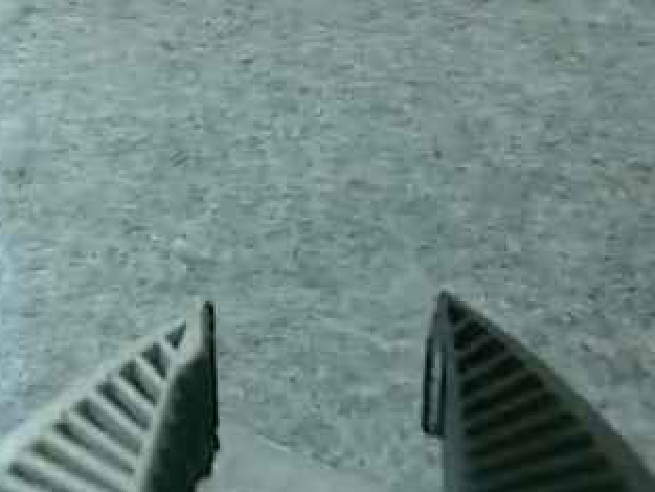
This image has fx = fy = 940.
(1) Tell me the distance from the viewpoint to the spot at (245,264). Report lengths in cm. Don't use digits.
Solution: Thirty-seven centimetres
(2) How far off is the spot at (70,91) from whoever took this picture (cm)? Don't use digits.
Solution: Forty-four centimetres
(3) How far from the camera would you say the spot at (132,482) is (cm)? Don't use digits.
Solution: Nine centimetres
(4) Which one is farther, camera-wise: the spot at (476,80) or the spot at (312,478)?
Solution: The spot at (476,80)
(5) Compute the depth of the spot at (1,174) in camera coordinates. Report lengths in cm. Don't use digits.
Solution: Forty centimetres
